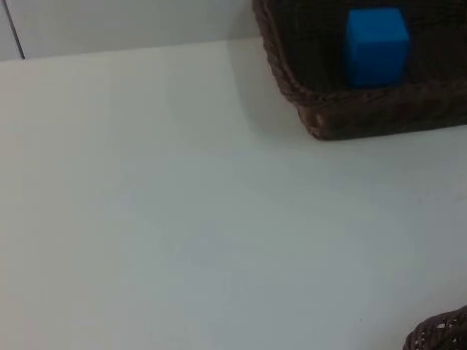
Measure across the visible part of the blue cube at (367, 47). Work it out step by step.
True span ≈ 5.8 cm
Edge pixels: (344, 47), (408, 47)
Span in the image = 408 - 344 = 64 px
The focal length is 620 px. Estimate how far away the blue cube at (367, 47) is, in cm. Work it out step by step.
Depth = focal length · true span / span in the image = 620 · 5.8 / 64 = 56.2 cm
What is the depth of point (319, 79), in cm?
62.2
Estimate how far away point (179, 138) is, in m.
0.592
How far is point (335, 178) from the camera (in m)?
0.565
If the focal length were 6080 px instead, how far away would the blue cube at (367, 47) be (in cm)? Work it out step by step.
Depth = focal length · true span / span in the image = 6080 · 5.8 / 64 = 551.0 cm
